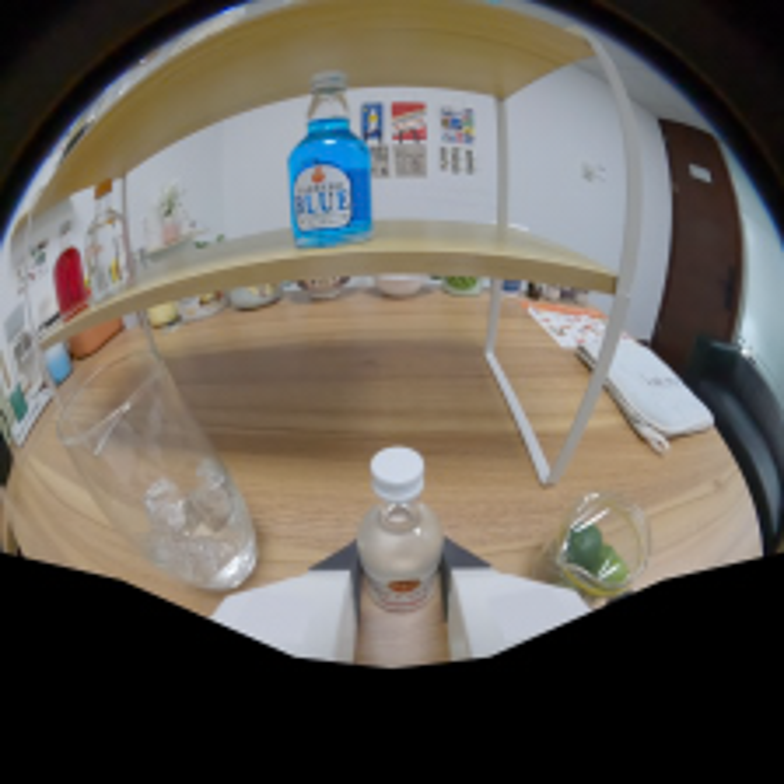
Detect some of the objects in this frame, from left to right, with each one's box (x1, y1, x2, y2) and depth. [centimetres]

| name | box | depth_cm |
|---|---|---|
| clear glass bottle | [287, 70, 371, 248] | 10.1 |
| glass with green limes | [441, 276, 483, 294] | 54.1 |
| glass with green limes | [550, 494, 651, 598] | 11.2 |

